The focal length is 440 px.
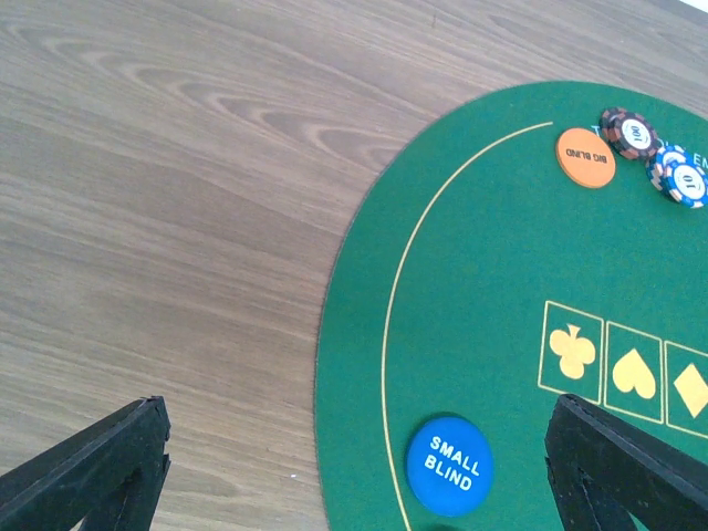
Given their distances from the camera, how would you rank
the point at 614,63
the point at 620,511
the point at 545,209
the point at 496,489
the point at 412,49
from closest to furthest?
1. the point at 620,511
2. the point at 496,489
3. the point at 545,209
4. the point at 412,49
5. the point at 614,63

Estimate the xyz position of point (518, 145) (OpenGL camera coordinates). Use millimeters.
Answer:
(119, 90, -310)

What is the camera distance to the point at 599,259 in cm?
29.5

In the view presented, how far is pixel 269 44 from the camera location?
290mm

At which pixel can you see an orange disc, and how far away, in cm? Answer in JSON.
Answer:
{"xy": [586, 157], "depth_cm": 31.9}

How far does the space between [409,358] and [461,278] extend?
6.1 centimetres

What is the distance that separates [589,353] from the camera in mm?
270

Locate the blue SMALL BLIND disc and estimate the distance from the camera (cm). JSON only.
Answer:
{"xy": [449, 466], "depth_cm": 22.5}

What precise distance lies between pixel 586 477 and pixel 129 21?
0.33 m

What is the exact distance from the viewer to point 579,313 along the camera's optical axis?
27.8 centimetres

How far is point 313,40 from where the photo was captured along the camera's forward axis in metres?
0.30

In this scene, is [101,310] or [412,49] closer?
[101,310]

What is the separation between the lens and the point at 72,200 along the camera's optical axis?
229 mm

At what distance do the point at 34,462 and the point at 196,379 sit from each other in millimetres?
159

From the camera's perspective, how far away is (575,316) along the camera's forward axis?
0.28 metres

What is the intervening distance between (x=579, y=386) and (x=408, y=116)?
0.675ft

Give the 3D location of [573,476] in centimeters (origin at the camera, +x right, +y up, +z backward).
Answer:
(4.3, -4.0, -8.4)

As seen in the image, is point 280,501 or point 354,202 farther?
point 354,202

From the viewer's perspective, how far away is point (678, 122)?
1.183ft
